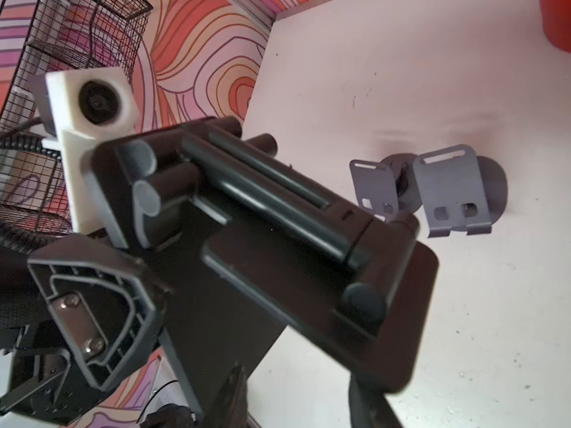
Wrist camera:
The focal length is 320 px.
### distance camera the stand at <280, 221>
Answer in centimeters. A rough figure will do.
11 centimetres.

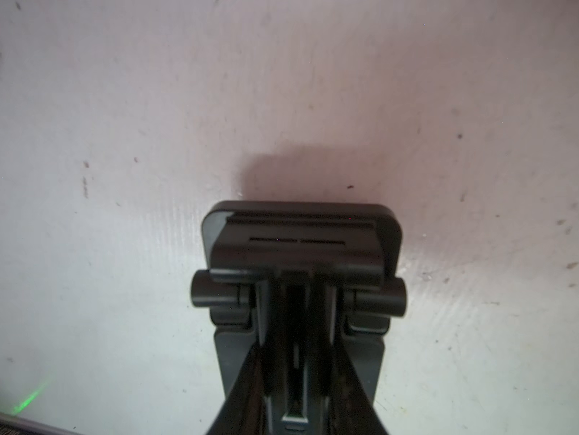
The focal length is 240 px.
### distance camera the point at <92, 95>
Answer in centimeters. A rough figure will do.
10 centimetres.

